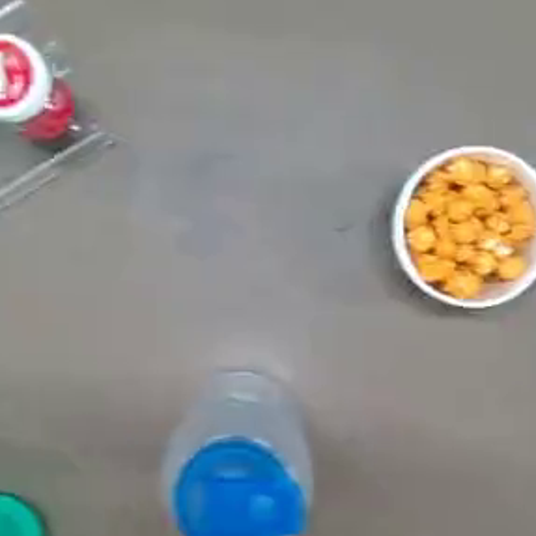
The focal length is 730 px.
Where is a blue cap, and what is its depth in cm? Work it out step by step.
Pixel: (238, 503)
Edges: (182, 531), (284, 469)
Apparent span = sqrt((284 - 182)**2 + (531 - 469)**2) = 119 px
Physical span ~ 6.2 cm
Depth = focal length * physical span / apparent span = 730 * 6.2 / 119 = 38.0 cm
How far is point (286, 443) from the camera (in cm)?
40.9
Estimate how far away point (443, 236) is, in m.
0.536
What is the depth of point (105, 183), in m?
0.598
